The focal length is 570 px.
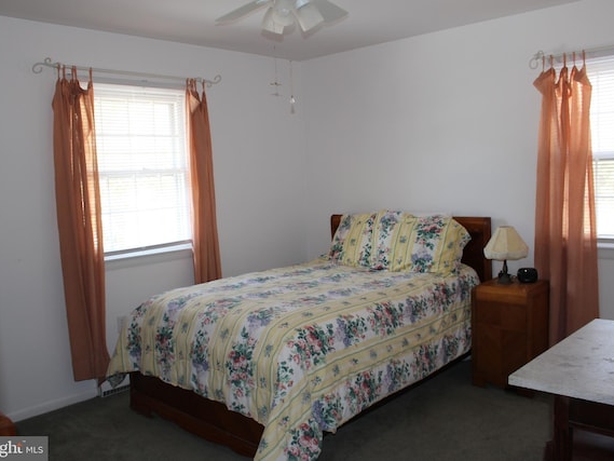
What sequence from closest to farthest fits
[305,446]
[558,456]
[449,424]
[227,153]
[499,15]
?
[558,456]
[305,446]
[449,424]
[499,15]
[227,153]

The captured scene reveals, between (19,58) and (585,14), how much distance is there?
3363mm

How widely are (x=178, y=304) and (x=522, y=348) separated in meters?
1.98

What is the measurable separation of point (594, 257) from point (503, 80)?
1.30m

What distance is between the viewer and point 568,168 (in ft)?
11.1

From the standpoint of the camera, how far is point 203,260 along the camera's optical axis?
13.6 ft

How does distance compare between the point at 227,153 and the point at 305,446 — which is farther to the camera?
the point at 227,153

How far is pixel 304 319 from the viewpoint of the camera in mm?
2712

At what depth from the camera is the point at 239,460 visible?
108 inches

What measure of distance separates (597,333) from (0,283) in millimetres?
3105

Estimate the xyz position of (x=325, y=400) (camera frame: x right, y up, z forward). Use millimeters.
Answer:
(83, -766, 2565)

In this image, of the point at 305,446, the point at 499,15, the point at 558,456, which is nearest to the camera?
the point at 558,456

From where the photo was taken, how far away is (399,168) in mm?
4389

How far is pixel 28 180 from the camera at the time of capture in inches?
134

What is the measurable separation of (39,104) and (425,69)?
8.59 ft

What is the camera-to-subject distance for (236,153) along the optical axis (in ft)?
14.9

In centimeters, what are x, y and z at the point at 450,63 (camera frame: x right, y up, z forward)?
(102, 119, 402)

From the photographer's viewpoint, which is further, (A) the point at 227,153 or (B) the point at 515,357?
(A) the point at 227,153

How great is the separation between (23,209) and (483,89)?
3051 mm

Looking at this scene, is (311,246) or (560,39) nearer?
(560,39)

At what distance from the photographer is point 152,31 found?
379 cm

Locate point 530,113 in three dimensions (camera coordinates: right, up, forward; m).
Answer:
(1.45, 0.76, 3.66)

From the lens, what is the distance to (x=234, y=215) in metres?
4.52
